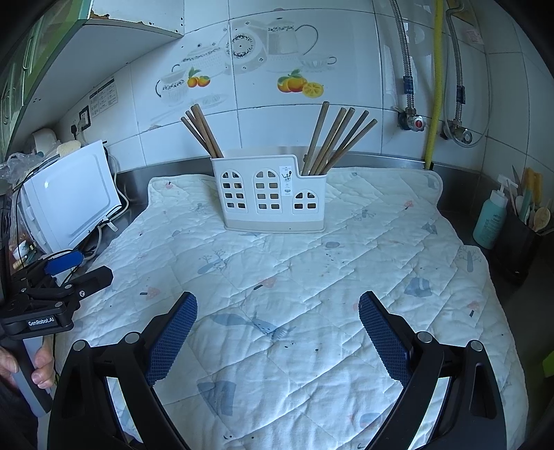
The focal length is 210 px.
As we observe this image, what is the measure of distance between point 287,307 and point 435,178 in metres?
0.44

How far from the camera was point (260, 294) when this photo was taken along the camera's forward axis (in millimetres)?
270

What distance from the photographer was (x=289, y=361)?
0.19 m

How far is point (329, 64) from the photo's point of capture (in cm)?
33.3

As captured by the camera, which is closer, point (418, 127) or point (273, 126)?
point (418, 127)

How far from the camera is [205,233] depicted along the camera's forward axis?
0.40 metres

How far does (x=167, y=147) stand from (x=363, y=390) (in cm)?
66.1

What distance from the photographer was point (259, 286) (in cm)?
28.1

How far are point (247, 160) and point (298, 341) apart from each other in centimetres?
26.5

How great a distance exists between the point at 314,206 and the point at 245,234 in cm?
13.4

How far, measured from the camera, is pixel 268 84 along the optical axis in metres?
0.38

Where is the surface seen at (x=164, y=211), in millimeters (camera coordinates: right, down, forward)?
(-297, -63, 507)

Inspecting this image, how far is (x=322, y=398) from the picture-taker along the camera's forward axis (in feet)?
0.50

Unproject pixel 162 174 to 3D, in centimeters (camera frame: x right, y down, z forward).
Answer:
(-33.1, -17.8, 53.8)

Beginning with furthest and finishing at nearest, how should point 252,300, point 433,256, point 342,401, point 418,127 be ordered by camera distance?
point 418,127, point 433,256, point 252,300, point 342,401

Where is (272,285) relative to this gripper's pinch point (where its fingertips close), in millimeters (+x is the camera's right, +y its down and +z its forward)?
(-6, 31, 152)

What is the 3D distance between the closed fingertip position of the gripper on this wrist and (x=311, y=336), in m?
0.12

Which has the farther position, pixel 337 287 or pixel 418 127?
pixel 418 127

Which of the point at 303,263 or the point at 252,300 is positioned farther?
the point at 303,263

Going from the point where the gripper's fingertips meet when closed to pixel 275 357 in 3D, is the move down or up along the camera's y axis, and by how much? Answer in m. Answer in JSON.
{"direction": "down", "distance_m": 0.090}

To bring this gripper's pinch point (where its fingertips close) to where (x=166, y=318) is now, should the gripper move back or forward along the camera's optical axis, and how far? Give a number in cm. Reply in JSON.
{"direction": "back", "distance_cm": 5.0}

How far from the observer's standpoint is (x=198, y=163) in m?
0.50

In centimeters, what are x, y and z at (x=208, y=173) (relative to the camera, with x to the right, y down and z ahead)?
(-17.2, -15.8, 50.6)

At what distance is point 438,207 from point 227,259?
512 mm

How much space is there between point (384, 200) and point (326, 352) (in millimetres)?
374

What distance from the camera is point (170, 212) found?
49.4 cm

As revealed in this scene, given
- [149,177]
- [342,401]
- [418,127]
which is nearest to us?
[342,401]
